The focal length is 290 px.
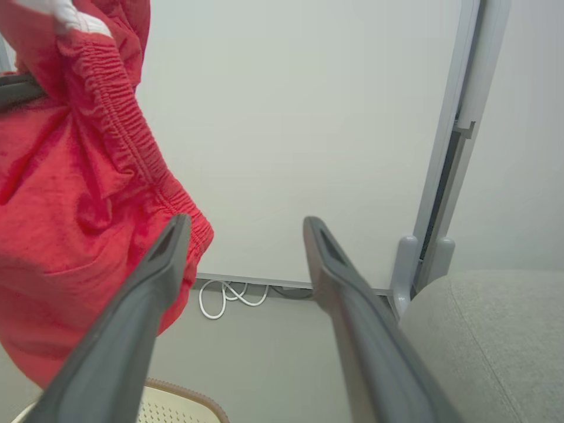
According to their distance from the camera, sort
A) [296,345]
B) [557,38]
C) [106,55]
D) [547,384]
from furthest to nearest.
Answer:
[296,345] → [557,38] → [547,384] → [106,55]

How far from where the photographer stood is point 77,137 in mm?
134

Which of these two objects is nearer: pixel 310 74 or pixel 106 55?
pixel 106 55

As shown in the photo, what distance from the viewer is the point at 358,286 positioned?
78 mm

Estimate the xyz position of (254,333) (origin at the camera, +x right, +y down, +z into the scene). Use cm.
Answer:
(-7.2, 30.8, 72.4)

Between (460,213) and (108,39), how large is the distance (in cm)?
73.7

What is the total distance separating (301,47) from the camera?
1.818 ft

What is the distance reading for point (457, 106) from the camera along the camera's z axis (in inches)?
23.13

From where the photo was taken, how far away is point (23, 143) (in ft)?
0.40

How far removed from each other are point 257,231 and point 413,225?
37.0 cm

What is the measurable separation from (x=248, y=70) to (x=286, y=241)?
0.41 m

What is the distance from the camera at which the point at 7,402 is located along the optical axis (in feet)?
1.68

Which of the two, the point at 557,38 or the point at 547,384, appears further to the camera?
the point at 557,38

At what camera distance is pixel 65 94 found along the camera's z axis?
0.13m

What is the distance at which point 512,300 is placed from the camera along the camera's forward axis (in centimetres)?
35.2

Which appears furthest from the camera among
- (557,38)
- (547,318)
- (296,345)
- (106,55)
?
(296,345)

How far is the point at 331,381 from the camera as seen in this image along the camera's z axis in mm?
623

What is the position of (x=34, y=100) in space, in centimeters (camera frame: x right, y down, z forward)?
(-12.6, -5.7, 12.9)

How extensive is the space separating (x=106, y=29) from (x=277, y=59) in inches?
19.50

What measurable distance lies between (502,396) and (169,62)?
71.5cm

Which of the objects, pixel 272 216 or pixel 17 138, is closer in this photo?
pixel 17 138

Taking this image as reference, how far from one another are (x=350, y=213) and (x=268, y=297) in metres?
0.35

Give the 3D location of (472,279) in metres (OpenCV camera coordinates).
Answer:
(0.254, 0.092, 0.408)
